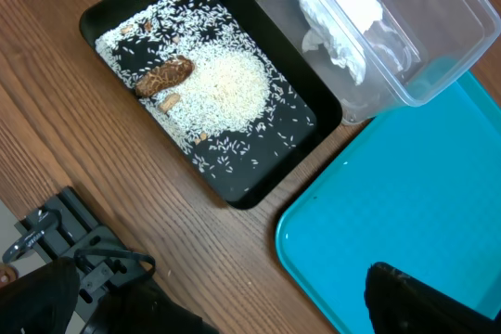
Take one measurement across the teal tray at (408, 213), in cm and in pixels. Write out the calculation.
Physical span: about 30.5 cm
Edges: (352, 141), (498, 312)
Span in the image = sqrt((498 - 352)^2 + (312 - 141)^2) = 225 px
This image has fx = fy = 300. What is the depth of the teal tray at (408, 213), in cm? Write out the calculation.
Depth = focal length * physical span / span in the image = 300 * 30.5 / 225 = 40.7 cm
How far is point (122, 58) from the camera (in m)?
0.35
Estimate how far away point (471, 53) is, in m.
0.34
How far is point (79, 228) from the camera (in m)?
0.29
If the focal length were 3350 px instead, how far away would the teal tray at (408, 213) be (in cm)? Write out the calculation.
Depth = focal length * physical span / span in the image = 3350 * 30.5 / 225 = 454.1 cm
